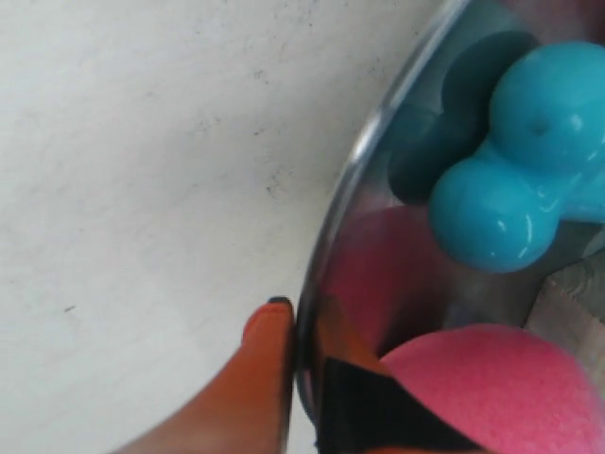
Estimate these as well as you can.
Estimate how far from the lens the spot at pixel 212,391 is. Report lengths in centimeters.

7.5 centimeters

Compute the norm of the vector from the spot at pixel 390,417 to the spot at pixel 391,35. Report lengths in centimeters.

13.8 centimeters

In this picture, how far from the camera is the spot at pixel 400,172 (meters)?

0.126 meters

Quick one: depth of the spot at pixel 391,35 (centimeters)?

16.8 centimeters

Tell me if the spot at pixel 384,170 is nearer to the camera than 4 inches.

no

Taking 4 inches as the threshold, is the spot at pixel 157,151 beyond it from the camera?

yes

